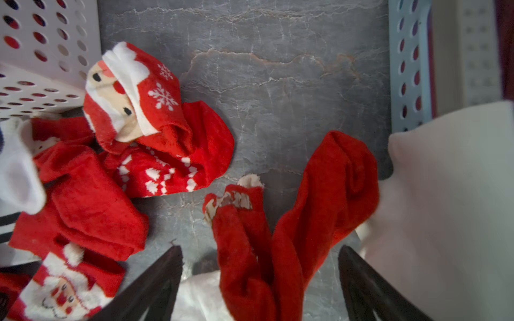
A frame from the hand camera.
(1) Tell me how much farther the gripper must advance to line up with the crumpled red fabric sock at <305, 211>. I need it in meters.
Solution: 0.027 m.
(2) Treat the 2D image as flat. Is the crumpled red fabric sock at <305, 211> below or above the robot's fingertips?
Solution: Above.
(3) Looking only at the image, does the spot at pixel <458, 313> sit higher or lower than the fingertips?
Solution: Lower.
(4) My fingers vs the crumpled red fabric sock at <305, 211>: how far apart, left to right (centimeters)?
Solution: 3.0 cm to the right.
